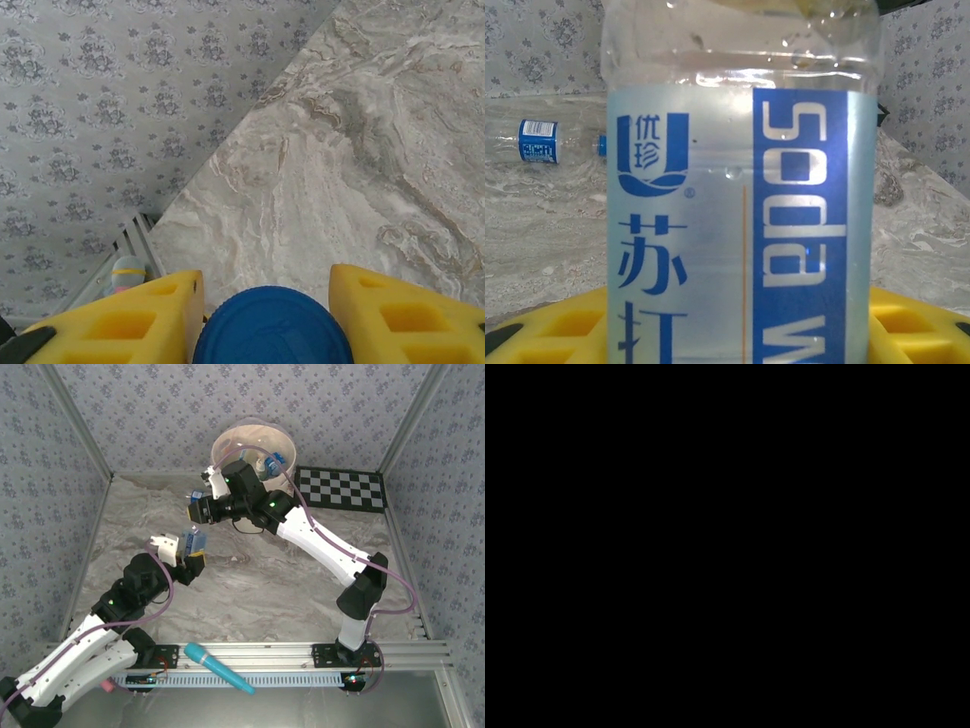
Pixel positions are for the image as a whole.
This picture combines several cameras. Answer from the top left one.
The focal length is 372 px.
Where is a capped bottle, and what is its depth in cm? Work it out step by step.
Pixel: (274, 339)
Opposite edges: (203, 329), (341, 329)
Size in pixels = 341 - 203 = 138 px
Actual size ≈ 2.8 cm
Depth = focal length × actual size / size in pixels = 372 × 2.8 / 138 = 7.5 cm
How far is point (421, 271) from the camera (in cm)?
36.8
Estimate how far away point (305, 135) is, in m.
0.527
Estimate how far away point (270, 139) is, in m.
0.563
